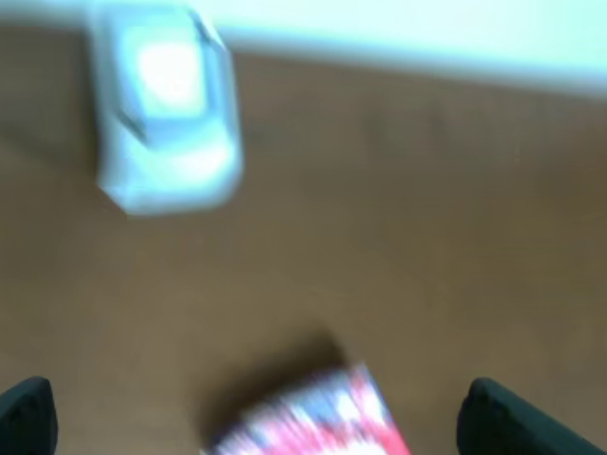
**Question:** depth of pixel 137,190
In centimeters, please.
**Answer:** 37.7 cm

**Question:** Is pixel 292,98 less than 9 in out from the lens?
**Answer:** no

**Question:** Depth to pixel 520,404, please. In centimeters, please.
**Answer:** 8.4 cm

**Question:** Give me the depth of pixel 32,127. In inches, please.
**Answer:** 15.0 in

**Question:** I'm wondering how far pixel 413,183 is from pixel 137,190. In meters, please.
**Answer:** 0.280 m

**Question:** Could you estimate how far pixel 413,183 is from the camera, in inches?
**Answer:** 21.3 in

